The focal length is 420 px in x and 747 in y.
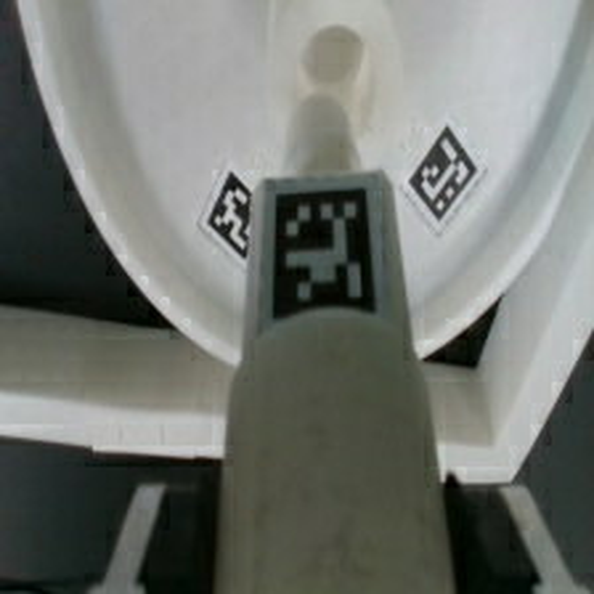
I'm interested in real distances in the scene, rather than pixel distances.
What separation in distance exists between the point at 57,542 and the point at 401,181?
28.5 centimetres

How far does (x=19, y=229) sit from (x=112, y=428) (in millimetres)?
66

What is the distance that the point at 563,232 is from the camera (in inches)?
6.74

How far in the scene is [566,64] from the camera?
15.7cm

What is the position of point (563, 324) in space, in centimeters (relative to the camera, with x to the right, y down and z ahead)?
(11.1, 0.8, 17.9)

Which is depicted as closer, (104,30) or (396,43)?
(396,43)

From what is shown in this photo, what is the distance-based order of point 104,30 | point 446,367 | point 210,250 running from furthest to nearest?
point 446,367 → point 210,250 → point 104,30

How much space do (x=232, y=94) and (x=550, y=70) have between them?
0.398ft

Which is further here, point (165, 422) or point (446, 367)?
point (446, 367)

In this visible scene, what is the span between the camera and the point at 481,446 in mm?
215

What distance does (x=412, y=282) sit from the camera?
201 millimetres

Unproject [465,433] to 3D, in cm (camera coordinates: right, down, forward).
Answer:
(8.4, 4.1, 21.6)

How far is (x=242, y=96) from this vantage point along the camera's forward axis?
162 millimetres

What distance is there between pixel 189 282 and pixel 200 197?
2.6 centimetres

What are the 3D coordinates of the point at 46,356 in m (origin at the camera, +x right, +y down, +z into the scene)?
(-0.124, 0.018, 0.205)

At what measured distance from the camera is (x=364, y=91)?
0.471ft

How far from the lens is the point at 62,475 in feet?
0.889

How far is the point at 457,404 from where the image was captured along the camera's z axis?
0.222 m

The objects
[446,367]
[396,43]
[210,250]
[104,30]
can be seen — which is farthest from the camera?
[446,367]

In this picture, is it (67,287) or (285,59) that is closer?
(285,59)

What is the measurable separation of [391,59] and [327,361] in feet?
0.266

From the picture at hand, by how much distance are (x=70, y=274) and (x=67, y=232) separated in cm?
1.5

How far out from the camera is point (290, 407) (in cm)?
7.0
